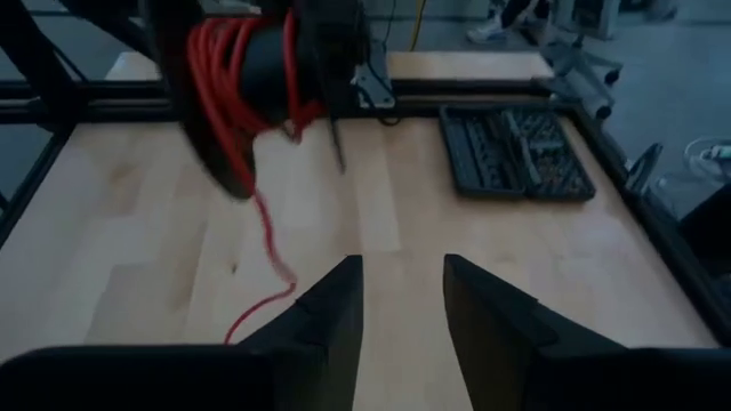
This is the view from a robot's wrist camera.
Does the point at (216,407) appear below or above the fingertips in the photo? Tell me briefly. The point at (216,407) appears below the fingertips in the photo.
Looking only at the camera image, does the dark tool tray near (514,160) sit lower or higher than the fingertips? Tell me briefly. In the camera image, the dark tool tray near (514,160) appears higher than the fingertips.
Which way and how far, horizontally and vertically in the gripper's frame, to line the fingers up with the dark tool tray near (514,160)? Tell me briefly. It's 7.0 inches to the right and 2.2 inches down.
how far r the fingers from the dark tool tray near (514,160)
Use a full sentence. The Euclidean distance from the gripper fingertips to the dark tool tray near (514,160) is 16.7 inches.
